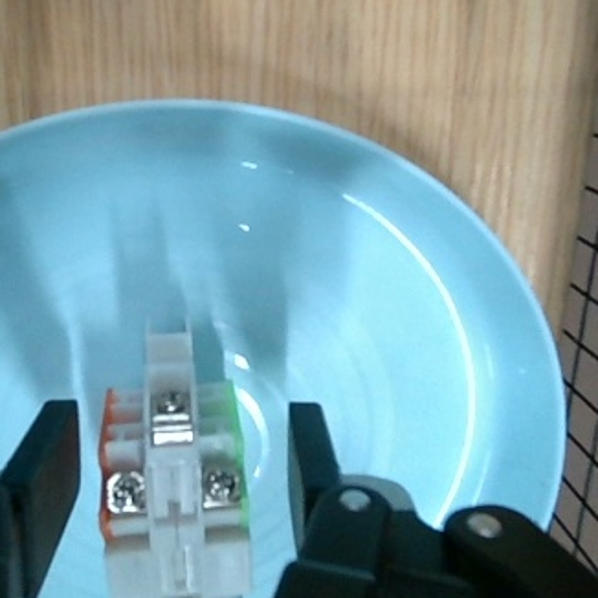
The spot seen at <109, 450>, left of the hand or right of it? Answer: Should be left.
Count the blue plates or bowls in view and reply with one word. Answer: One
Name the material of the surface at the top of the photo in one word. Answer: Wood
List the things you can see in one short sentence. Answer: A white plastic part with metal screws and orange and green edges, a light blue dish, a wooden surface, black gripper fingers and a black wire grid are in view.
